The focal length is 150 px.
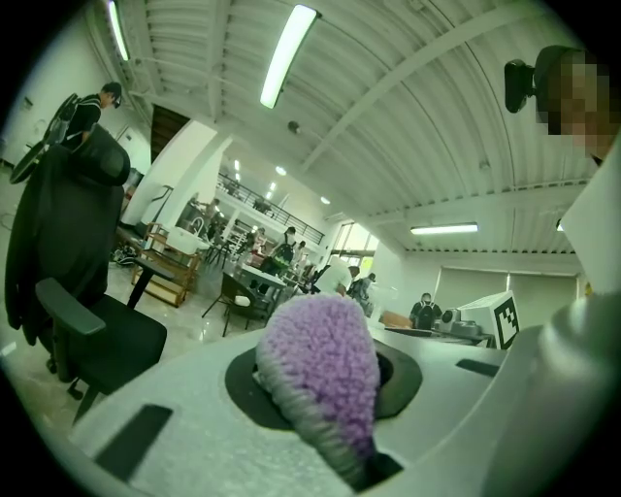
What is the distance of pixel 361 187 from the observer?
2.681m

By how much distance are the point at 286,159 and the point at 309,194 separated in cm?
229.1

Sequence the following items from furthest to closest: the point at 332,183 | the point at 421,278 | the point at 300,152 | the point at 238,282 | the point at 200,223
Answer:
the point at 421,278, the point at 332,183, the point at 300,152, the point at 200,223, the point at 238,282

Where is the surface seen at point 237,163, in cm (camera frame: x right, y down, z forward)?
(-290.0, -317.9, 462.8)

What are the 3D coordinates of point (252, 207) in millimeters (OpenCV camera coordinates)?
(-2188, -1466, 4799)

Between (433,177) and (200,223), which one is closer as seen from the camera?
(433,177)

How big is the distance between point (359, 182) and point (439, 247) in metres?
2.797

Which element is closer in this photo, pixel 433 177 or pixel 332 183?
pixel 433 177

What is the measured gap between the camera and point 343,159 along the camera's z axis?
6.774ft

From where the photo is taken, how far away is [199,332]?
1196mm

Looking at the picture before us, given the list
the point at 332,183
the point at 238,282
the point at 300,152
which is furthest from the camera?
the point at 332,183

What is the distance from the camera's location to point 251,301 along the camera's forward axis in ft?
5.368

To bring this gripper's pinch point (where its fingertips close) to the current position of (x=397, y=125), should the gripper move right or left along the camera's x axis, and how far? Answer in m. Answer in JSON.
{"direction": "right", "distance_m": 0.950}

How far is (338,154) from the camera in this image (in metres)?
2.030

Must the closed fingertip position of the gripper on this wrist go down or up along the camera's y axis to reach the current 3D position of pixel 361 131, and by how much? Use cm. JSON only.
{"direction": "up", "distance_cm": 160.3}

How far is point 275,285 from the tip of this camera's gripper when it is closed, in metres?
2.230

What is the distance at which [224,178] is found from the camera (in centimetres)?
472.5

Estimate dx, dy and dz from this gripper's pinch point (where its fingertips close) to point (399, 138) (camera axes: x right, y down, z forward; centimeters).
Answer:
(103.4, -143.8, 132.0)

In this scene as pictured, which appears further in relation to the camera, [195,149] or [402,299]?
[402,299]

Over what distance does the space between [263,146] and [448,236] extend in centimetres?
427.3

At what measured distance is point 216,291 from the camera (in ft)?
6.867

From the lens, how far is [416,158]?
5.122 feet

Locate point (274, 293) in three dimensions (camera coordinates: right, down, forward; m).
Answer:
(-0.731, 0.787, 2.488)

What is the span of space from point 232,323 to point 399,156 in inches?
127.79

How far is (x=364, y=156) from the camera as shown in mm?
1969

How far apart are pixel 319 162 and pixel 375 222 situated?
182.8 centimetres

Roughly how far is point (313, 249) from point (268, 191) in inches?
107.09
